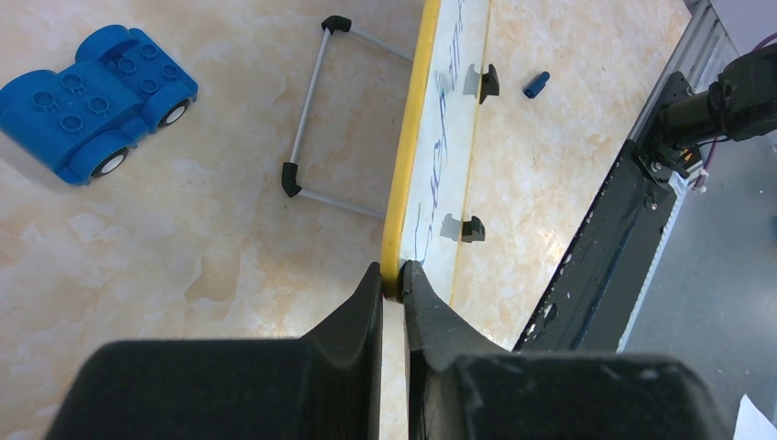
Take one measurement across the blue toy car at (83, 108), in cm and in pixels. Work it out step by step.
True size ≈ 9.4 cm
Opposite edges: (28, 151), (161, 48)
Size in the image = √((161 - 28)² + (151 - 48)²) = 168 px
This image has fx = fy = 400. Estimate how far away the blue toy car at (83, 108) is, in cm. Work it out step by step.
Depth = focal length · true size / size in the image = 400 · 9.4 / 168 = 22.4 cm
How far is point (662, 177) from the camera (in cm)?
52.6
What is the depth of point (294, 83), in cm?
30.7
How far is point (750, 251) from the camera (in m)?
0.627
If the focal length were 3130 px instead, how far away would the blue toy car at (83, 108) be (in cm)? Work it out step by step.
Depth = focal length · true size / size in the image = 3130 · 9.4 / 168 = 175.1 cm
